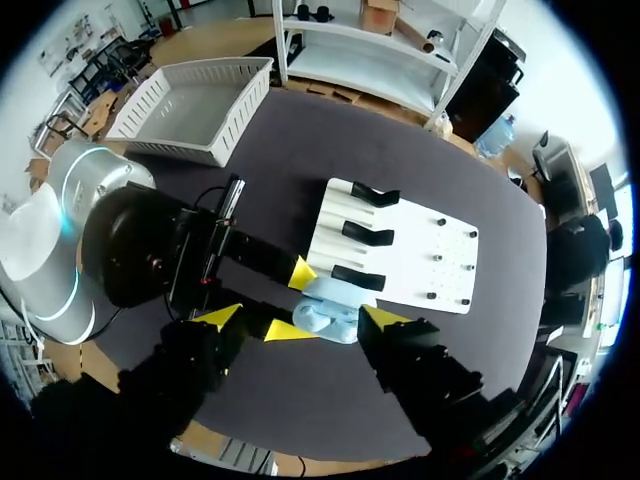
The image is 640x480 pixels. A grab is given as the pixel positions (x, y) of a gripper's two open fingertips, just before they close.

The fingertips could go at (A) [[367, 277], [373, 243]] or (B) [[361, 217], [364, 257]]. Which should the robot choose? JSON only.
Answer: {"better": "B", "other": "finger_hits_object"}

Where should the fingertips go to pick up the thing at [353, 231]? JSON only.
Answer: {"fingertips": [[360, 251], [366, 222]]}

